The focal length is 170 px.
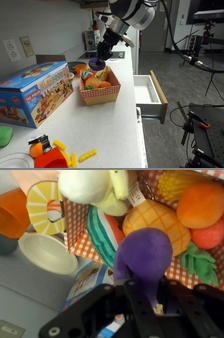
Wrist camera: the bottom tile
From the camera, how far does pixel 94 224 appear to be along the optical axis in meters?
0.251

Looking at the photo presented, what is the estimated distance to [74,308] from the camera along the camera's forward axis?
3.89 inches

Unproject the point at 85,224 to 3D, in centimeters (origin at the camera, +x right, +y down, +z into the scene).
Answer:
(-4.3, -5.0, 28.4)

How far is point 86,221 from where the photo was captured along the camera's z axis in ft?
0.920

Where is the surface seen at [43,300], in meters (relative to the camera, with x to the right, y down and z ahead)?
(-0.216, 0.146, 0.535)

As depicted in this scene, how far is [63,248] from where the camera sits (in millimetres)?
441

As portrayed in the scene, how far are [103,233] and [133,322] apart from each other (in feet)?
0.577

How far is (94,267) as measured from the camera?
1.323 ft

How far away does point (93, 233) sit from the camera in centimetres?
25.5

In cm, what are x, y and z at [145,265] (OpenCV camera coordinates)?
(2.7, 0.9, 13.7)

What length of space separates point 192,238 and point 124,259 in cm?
15.7

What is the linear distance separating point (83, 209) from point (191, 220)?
14.7 cm

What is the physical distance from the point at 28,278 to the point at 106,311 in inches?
19.36

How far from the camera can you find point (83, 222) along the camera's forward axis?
27.3 cm

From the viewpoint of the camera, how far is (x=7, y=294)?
497 millimetres

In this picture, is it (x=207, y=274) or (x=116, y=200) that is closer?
(x=116, y=200)

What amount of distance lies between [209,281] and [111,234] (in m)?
0.169

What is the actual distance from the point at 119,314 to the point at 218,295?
68 millimetres

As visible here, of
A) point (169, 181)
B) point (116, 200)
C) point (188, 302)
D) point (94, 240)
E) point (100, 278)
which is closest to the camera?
point (188, 302)

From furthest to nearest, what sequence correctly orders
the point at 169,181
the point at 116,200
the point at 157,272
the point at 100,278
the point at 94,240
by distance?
the point at 100,278 → the point at 94,240 → the point at 169,181 → the point at 116,200 → the point at 157,272

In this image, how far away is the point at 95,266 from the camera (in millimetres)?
401

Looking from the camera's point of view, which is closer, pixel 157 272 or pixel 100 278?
pixel 157 272

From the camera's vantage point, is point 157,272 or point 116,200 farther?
point 116,200
